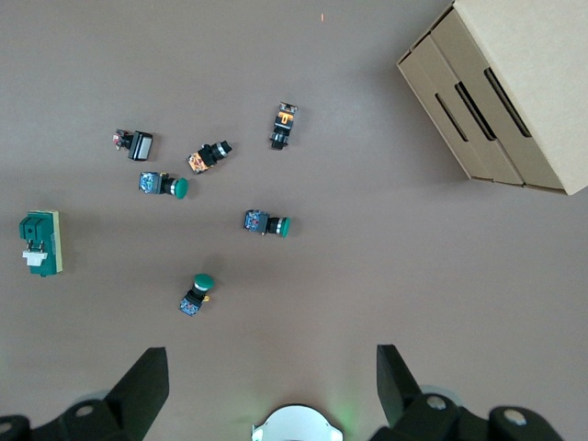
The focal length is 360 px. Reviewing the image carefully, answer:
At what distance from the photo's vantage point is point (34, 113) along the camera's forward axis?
641mm

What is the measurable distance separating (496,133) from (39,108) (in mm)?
751

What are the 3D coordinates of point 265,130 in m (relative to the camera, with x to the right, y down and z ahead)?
(-0.055, -0.162, 0.631)

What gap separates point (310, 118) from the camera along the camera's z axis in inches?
24.57

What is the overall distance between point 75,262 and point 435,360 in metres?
0.737

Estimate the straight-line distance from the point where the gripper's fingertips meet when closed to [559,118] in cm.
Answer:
39.5

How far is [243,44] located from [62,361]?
28.73 inches

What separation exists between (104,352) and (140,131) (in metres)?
0.459

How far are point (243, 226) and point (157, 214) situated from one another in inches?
6.50

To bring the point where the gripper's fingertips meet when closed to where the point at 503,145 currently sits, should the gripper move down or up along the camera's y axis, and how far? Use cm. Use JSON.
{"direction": "up", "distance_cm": 15.6}

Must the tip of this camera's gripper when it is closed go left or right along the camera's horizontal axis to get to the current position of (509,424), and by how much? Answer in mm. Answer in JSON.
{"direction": "right", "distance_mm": 67}

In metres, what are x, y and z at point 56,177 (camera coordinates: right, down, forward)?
(-0.450, -0.083, 0.662)

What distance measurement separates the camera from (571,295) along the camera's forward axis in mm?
666

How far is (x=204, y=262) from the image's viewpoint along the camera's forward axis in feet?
2.239

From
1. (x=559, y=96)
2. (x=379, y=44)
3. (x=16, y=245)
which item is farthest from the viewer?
(x=16, y=245)

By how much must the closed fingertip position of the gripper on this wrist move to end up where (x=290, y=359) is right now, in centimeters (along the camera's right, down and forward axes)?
(0.0, 21.8, 55.1)

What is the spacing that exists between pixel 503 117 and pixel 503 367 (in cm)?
53.2

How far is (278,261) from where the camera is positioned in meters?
0.677

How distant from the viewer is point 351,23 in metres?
0.592

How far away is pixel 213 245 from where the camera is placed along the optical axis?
0.676 metres

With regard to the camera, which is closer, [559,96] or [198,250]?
[559,96]

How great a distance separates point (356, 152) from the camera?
2.075 ft

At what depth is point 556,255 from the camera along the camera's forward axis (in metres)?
0.653

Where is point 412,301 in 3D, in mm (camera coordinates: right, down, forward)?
(224, 154, 682)

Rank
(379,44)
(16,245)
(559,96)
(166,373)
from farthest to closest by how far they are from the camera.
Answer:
(16,245), (379,44), (559,96), (166,373)

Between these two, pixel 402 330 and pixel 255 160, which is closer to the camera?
pixel 255 160
